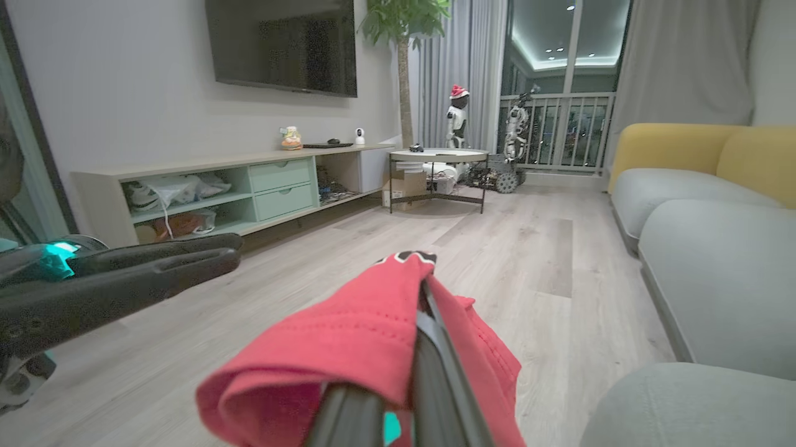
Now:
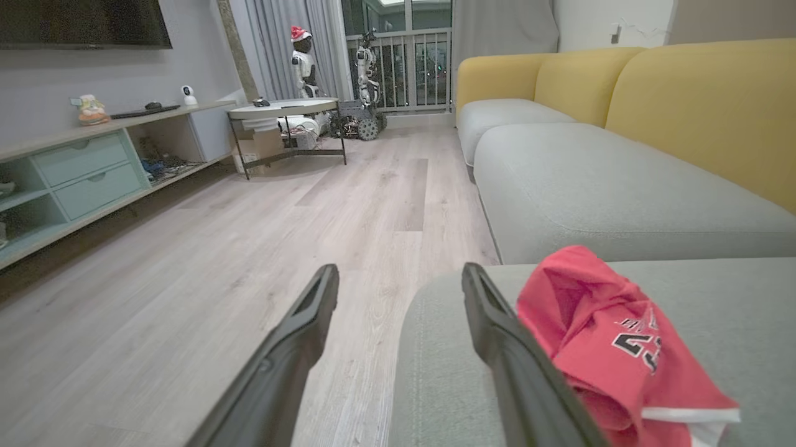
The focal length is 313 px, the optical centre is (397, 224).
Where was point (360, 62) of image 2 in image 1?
[513, 120]
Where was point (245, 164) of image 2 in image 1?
[392, 199]
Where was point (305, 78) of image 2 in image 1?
[455, 131]
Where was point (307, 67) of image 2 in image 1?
[459, 121]
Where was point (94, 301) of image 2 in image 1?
[263, 289]
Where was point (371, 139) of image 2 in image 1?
[507, 193]
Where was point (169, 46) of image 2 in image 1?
[355, 95]
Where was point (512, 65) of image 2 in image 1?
[694, 134]
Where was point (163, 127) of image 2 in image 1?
[337, 159]
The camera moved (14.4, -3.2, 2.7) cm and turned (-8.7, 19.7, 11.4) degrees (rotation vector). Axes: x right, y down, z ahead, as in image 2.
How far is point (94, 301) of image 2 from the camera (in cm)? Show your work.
Same point in image 1: (263, 289)
Lens distortion: too large to triangulate
Depth by eye: about 110.5 cm
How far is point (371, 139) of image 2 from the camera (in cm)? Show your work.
Same point in image 1: (507, 193)
Lens distortion: small
Without the rotation = (507, 193) rotated by (8.7, -19.7, -11.4) degrees = (385, 136)
Disparity in x = 385 - 371 = 14 px
Pixels from centre = 385 - 397 = -12 px
Depth = (focal length * move right - pixels from centre * move ahead) / disparity = (313 * 14.4 - (-12) * 2.7) / 14 = (4507.2 - (-32.4)) / 14 = 4539.6 / 14 = 324.3 cm
